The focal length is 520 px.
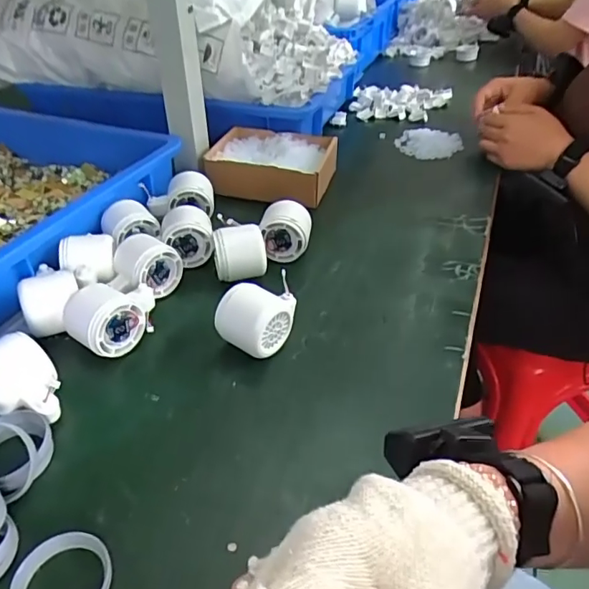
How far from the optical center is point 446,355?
19.59 inches

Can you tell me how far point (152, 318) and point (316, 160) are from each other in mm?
406

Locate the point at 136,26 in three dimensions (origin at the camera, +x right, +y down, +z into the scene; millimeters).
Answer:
(-254, -431, 836)

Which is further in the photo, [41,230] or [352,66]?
[352,66]

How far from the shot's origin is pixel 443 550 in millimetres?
226

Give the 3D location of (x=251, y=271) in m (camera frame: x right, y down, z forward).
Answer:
(-0.048, -0.026, 0.581)

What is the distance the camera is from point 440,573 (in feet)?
0.721

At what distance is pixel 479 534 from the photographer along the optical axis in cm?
23.9

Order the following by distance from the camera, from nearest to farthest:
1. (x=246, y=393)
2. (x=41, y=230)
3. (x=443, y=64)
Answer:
(x=246, y=393)
(x=41, y=230)
(x=443, y=64)

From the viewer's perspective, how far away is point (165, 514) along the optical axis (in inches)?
14.60

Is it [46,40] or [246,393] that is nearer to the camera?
[246,393]

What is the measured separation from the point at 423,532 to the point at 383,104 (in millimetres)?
1043

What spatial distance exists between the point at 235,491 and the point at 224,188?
47.9cm

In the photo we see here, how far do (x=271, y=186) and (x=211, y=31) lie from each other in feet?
0.911

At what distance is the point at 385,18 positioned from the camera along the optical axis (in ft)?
5.606

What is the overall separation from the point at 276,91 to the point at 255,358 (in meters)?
0.531

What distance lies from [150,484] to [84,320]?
182mm

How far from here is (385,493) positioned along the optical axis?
25.0cm

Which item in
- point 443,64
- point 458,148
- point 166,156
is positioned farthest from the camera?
point 443,64

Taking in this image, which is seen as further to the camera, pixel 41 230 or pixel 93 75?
pixel 93 75

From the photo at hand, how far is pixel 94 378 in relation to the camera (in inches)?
19.62

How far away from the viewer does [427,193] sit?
0.893 m

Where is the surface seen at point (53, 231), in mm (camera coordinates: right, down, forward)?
(-254, -66, 548)
